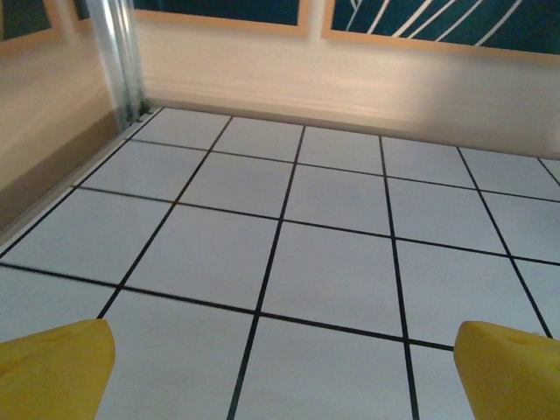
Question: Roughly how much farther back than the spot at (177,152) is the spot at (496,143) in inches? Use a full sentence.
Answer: From the camera, the spot at (496,143) is more distant than the spot at (177,152) by 2.8in.

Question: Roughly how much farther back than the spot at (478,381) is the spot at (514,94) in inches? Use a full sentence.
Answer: From the camera, the spot at (514,94) is more distant than the spot at (478,381) by 13.6in.

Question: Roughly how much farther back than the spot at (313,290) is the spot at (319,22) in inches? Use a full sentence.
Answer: From the camera, the spot at (319,22) is more distant than the spot at (313,290) by 6.6in.

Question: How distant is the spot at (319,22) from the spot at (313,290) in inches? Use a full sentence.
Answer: The spot at (319,22) lies at a distance from the spot at (313,290) of about 13.2in.

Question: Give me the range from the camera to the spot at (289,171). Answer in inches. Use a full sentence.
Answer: The camera is separated from the spot at (289,171) by 14.8in.

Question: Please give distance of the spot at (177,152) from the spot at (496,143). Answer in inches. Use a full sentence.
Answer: The real-world distance between the spot at (177,152) and the spot at (496,143) is approximately 16.5in.

